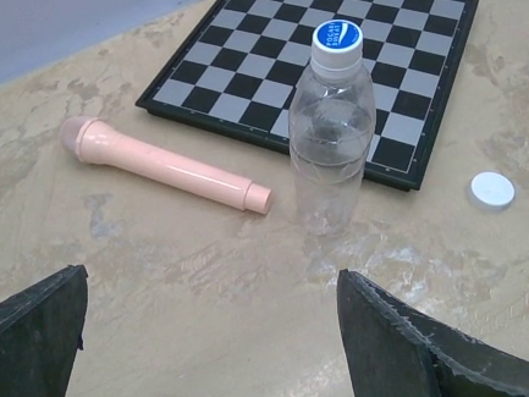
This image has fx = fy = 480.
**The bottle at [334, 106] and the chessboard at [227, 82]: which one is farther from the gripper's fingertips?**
chessboard

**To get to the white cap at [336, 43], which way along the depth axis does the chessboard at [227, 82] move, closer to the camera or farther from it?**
closer

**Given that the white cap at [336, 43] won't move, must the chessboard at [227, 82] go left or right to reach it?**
right

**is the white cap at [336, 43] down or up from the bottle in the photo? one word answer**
up

